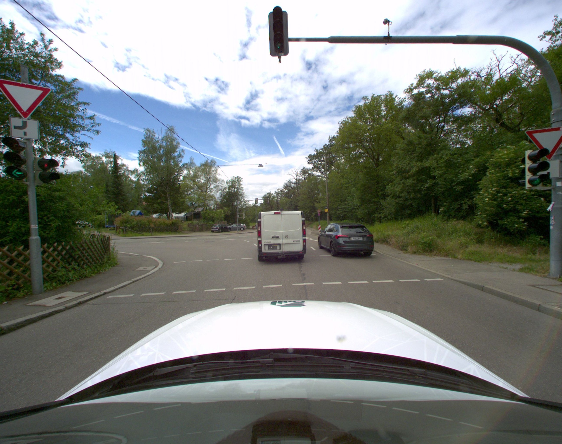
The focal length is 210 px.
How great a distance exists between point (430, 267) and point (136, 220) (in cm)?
3037

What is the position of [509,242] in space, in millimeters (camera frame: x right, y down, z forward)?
(9427, 920, 8820)

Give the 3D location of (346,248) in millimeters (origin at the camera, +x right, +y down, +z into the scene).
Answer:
(2412, 1070, 8288)

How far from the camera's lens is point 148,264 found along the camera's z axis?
27.7 feet

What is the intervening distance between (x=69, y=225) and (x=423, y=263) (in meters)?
10.9

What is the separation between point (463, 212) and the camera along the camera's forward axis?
1142cm

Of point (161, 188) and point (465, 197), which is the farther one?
point (161, 188)

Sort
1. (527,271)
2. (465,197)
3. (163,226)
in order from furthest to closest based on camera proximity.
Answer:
(163,226) > (465,197) > (527,271)

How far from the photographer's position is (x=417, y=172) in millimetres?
13193

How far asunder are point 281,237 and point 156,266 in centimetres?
492

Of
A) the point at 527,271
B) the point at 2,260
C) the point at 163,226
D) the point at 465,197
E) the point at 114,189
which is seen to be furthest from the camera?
the point at 114,189

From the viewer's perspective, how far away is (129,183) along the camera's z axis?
163 feet

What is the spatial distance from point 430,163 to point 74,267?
16.1m

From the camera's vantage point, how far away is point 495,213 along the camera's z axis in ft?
29.6

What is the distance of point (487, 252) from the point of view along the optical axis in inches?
299

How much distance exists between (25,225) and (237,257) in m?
6.08

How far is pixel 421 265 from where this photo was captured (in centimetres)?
686

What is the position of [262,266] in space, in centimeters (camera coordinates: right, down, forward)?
(-81, 158, 743)

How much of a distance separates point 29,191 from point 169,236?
21.0 meters

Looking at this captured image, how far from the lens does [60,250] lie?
17.7ft

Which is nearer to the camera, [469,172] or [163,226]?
[469,172]

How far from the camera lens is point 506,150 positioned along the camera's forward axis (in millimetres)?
8358

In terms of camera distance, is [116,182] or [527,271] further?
[116,182]
